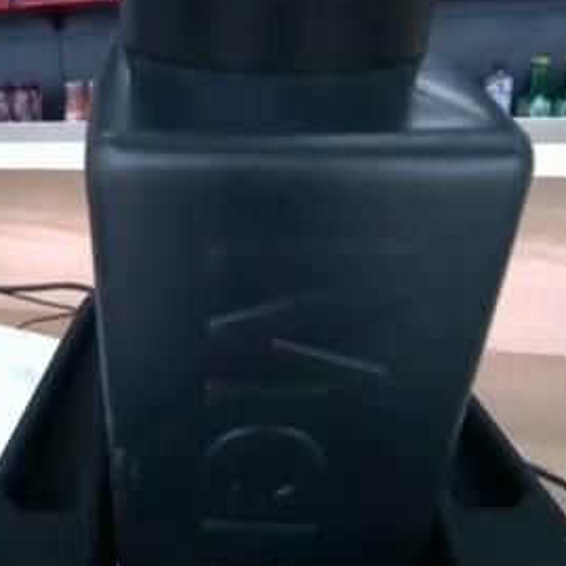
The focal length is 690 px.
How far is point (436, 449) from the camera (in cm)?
7.0
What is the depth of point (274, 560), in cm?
7.9
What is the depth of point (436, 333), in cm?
6.2
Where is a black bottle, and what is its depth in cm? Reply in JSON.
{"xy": [308, 160], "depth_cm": 5.4}
